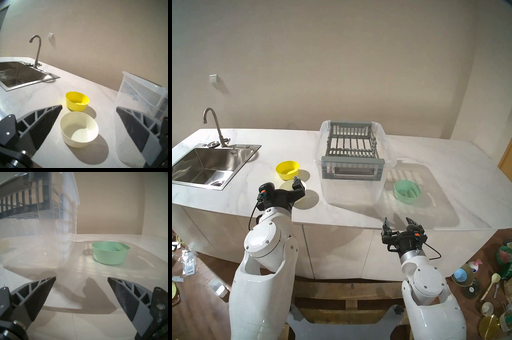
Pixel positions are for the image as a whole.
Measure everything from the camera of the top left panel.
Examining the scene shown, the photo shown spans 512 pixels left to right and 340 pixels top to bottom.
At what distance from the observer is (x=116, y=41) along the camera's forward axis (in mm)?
994

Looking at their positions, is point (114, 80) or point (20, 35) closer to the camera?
point (114, 80)

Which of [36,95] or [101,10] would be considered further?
[101,10]

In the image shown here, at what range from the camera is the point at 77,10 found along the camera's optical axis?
1.021 metres

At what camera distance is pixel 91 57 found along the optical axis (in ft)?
3.712

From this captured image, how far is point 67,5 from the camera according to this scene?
3.403 feet

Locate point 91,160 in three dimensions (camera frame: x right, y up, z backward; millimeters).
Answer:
(17, -201, -186)

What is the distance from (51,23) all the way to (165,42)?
5.441ft

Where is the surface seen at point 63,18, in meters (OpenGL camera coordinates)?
(-0.306, 0.961, -1.102)

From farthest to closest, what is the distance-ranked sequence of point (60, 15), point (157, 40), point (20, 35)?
1. point (20, 35)
2. point (60, 15)
3. point (157, 40)

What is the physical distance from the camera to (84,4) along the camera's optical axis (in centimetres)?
97.4

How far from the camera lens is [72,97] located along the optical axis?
437 millimetres

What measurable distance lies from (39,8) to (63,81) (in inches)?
59.07

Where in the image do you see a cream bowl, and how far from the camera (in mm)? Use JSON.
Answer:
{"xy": [79, 128], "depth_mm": 276}

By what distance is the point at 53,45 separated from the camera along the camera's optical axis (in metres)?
1.245

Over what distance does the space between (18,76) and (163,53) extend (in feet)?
5.741

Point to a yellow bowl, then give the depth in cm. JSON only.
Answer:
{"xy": [77, 101], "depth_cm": 44.2}

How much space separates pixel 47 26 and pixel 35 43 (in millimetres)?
351

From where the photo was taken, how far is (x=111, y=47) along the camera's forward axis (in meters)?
1.030
